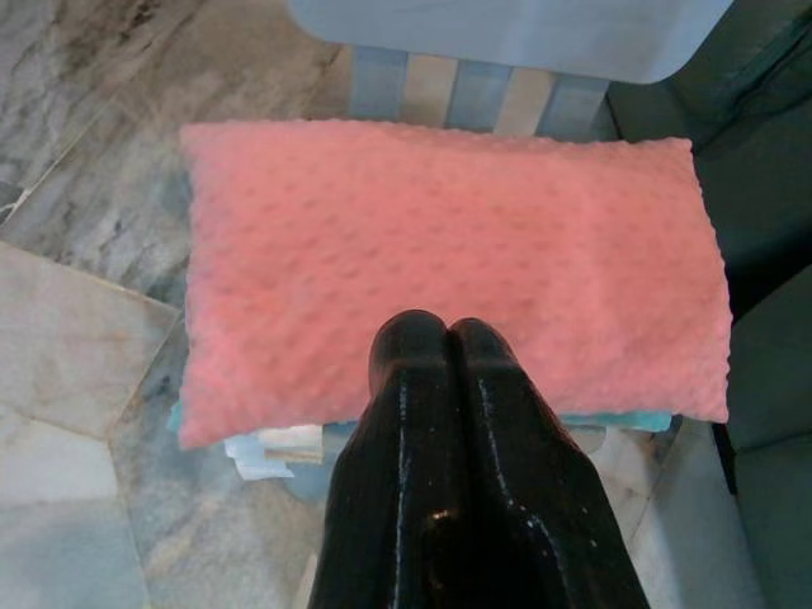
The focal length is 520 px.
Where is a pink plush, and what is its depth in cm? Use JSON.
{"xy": [331, 227], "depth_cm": 35.6}
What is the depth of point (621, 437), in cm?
80.8
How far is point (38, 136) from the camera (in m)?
0.846
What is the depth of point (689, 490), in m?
0.792
